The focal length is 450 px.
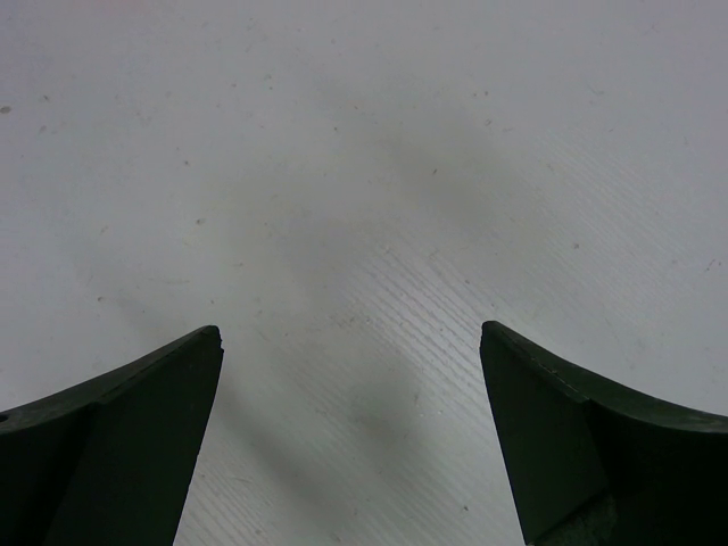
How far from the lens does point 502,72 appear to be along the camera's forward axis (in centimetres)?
26.2

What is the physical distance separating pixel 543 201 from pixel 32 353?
0.276 m

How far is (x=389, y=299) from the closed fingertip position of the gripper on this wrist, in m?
0.085

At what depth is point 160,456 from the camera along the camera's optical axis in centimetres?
10.6

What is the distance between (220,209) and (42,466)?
0.185 m

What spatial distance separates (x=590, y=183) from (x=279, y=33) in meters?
0.199

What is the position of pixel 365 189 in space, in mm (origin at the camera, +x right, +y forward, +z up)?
(0, 244, 47)

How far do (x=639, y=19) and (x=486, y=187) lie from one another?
15.1 centimetres

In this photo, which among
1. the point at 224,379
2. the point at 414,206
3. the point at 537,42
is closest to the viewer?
the point at 224,379

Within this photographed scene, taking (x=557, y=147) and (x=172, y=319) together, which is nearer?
(x=172, y=319)

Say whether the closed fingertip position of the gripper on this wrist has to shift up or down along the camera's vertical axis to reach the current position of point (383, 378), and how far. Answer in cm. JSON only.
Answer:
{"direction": "down", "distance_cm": 3.2}

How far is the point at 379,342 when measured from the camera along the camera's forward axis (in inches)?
8.96

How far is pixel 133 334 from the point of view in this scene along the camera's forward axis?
224mm

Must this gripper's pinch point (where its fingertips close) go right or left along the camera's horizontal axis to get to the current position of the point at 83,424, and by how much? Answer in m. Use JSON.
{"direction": "left", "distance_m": 0.044}

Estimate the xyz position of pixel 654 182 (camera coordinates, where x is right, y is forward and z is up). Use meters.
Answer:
(0.163, 0.251, 0.053)

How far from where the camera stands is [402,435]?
219 mm

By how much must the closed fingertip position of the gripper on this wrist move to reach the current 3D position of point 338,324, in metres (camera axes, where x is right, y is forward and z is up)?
(-0.009, 0.080, -0.005)

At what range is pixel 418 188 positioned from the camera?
0.805 ft

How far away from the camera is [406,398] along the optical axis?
223 millimetres

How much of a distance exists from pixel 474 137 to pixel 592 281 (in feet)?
0.333

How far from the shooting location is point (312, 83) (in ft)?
0.840

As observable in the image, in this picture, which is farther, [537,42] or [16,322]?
[537,42]

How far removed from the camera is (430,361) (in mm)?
227

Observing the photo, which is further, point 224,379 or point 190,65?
point 190,65

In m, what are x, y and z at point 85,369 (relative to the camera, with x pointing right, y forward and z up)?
(-0.139, 0.220, -0.046)

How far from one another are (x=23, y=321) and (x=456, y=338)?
0.219 metres

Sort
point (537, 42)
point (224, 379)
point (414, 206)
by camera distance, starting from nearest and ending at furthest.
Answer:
point (224, 379)
point (414, 206)
point (537, 42)
